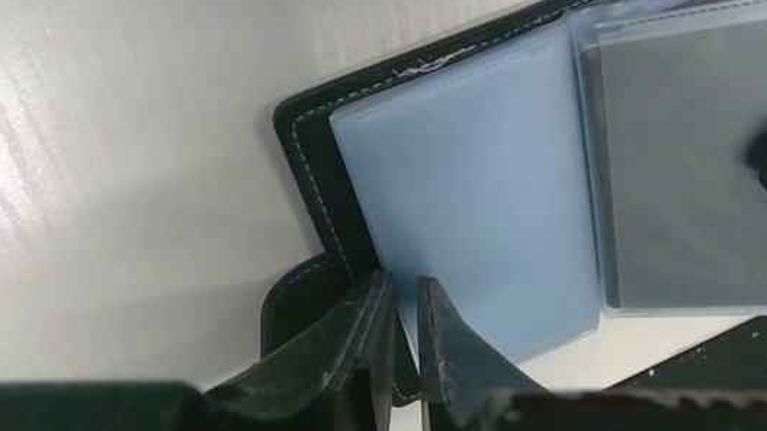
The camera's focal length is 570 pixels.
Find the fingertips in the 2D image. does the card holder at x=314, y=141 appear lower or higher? higher
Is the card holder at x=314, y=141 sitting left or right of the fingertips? left
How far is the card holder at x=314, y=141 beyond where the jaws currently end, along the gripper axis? about 10 mm
